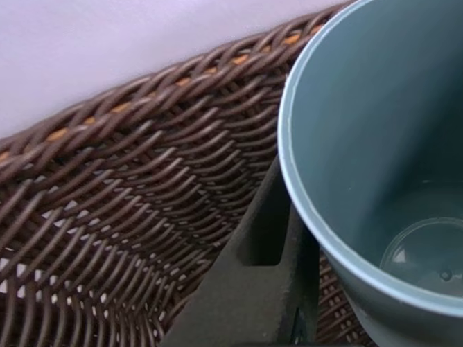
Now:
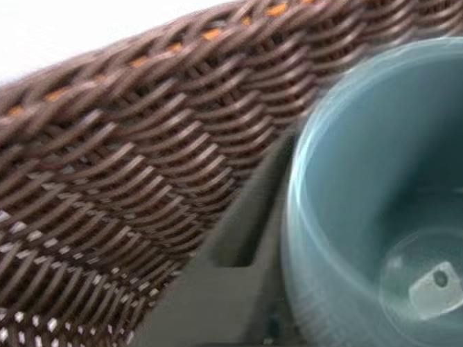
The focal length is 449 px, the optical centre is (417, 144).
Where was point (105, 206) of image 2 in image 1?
[149, 198]
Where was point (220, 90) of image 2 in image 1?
[245, 104]
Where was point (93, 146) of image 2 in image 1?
[144, 149]
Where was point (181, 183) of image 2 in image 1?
[210, 181]
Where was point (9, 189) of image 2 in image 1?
[80, 182]
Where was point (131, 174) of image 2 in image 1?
[171, 173]
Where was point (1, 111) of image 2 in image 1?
[79, 120]
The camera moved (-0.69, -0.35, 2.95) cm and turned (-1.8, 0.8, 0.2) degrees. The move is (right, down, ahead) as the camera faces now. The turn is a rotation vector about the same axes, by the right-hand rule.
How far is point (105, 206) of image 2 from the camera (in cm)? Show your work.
In image 1: (149, 198)
Lens distortion: small
With the camera's turn undone = (149, 198) rotated by (1.8, -0.8, -0.2) degrees = (142, 185)
Shift in x = 142 - 105 = 37 px
Pixels from centre = 142 - 417 = -275 px
Depth = (focal length * move right - pixels from centre * move ahead) / shift = (449 * (-0.69) - (-275) * 2.95) / 37 = (-309.81 - (-811.25)) / 37 = 501.44 / 37 = 13.6 cm
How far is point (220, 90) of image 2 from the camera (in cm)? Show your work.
In image 1: (245, 104)
Lens distortion: small
With the camera's turn undone = (245, 104) rotated by (1.8, -0.8, -0.2) degrees = (237, 90)
Shift in x = 237 - 220 = 17 px
Pixels from centre = 237 - 417 = -180 px
Depth = (focal length * move right - pixels from centre * move ahead) / shift = (449 * (-0.69) - (-180) * 2.95) / 17 = (-309.81 - (-531)) / 17 = 221.19 / 17 = 13.0 cm
